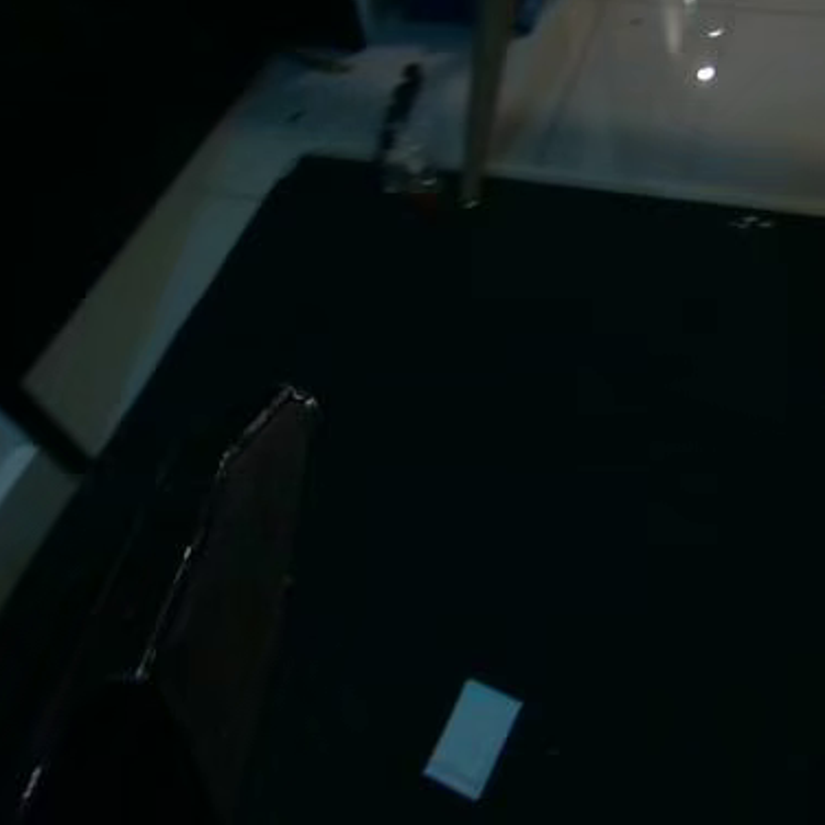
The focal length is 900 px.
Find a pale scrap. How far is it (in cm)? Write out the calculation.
Pixel: (475, 740)
Edge pixels: (445, 727), (501, 752)
Apparent size = √((501 - 445)² + (752 - 727)²) = 61 px
True size ≈ 5.3 cm
Distance from the camera = focal length × true size / apparent size = 900 × 5.3 / 61 = 78.2 cm
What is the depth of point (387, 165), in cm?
125.0
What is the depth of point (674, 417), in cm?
95.3
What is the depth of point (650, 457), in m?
0.93
